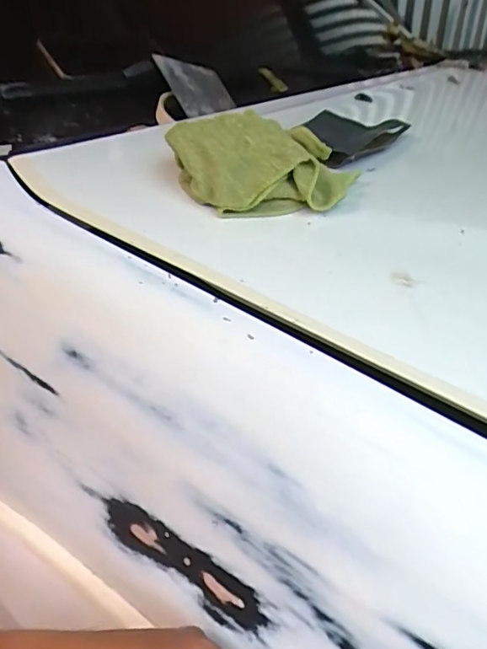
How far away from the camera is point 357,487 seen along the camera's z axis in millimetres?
254

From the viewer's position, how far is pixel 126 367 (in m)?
0.327

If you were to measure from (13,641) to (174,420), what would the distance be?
0.153 meters

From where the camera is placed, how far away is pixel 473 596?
230 millimetres

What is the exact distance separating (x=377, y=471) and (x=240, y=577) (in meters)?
0.114

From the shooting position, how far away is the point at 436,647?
23.2 cm

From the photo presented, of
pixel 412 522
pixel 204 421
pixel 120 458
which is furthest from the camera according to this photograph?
pixel 120 458

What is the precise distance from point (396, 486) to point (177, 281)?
191mm

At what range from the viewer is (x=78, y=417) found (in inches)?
14.04

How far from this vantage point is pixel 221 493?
0.959 ft

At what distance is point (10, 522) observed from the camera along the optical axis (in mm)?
431

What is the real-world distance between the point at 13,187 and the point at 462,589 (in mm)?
451

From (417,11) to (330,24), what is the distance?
0.326m

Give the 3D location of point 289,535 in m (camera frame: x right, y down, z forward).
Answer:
(0.026, 0.120, 0.271)

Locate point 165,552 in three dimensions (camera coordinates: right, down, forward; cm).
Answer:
(-5.3, 15.5, 32.5)

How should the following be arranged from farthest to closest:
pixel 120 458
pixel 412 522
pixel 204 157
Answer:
pixel 204 157
pixel 120 458
pixel 412 522

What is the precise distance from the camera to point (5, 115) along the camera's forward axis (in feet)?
1.734

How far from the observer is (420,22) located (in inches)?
71.98

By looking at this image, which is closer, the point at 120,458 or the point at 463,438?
the point at 463,438

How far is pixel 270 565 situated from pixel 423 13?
210.9cm

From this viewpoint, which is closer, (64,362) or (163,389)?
(163,389)

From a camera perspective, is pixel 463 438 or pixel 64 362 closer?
pixel 463 438

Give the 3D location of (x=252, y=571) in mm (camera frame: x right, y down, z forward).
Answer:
(5, 148, 287)
